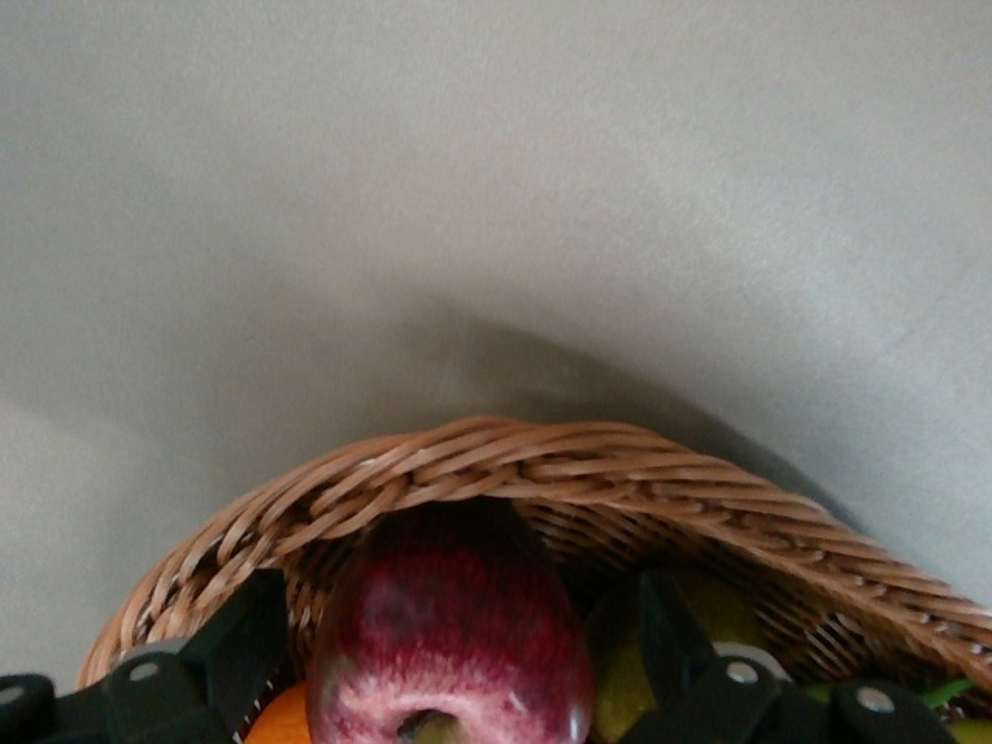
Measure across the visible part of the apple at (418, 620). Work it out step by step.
Real size ≈ 6.4 cm
Edge pixels: (320, 620), (580, 620)
Size in pixels = 580 - 320 = 260 px
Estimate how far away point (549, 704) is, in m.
0.13
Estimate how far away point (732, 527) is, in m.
0.15
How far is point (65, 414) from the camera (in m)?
0.20
